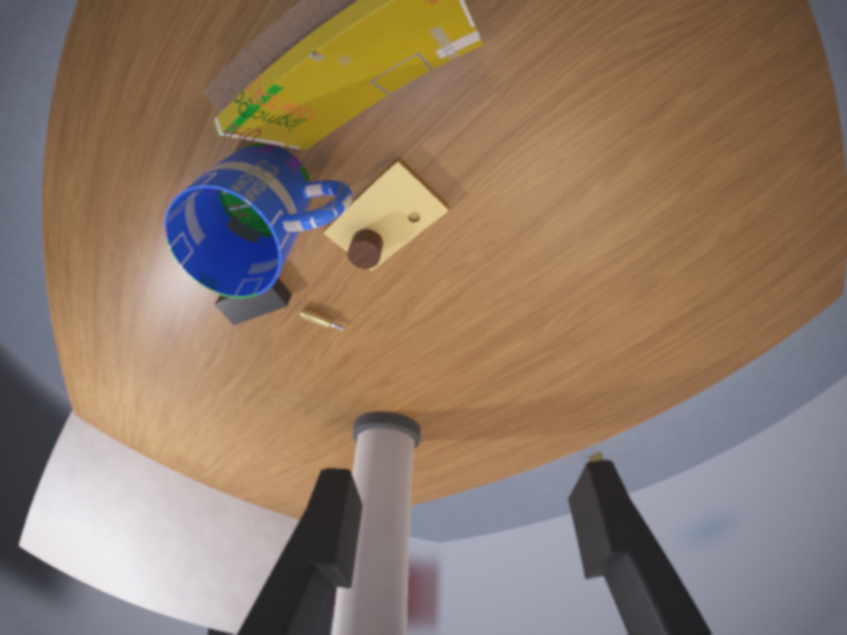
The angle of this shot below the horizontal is 45 degrees.
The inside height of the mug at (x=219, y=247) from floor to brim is 7.0 centimeters.
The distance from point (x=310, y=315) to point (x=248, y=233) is 9.4 centimeters.
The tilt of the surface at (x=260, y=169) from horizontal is 88 degrees.
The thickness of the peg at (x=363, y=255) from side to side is 2.3 centimeters.
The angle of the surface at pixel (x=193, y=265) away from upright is 1 degree.
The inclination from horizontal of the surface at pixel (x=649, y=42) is 0 degrees.
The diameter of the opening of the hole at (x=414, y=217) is 0.9 centimeters.
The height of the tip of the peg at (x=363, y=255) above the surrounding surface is 1.6 centimeters.
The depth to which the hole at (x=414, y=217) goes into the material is 0.5 centimeters.
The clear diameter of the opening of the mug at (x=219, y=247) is 7.6 centimeters.
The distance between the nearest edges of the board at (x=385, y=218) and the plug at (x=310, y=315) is 7.2 centimeters.
